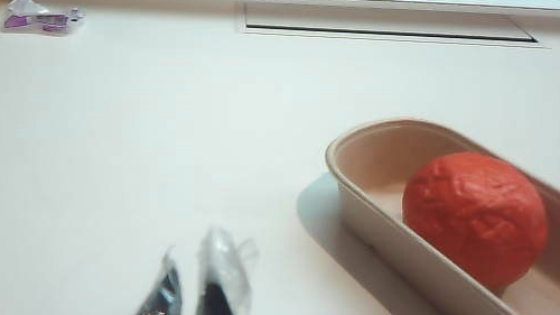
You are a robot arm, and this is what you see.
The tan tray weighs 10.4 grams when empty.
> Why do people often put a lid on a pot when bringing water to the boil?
A lid keeps the heat in, so the water boils sooner.
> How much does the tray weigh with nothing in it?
10.4 grams
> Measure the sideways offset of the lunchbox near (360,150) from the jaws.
Right by 3.6 inches.
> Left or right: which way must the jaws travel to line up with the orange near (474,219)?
Right.
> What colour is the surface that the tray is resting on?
The surface under the tray is white.
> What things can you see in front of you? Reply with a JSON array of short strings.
["red round object", "tan tray", "white surface", "clear and purple plastic item", "gripper fingertips"]
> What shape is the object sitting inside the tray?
The object in the tray is roughly round, like a ball.
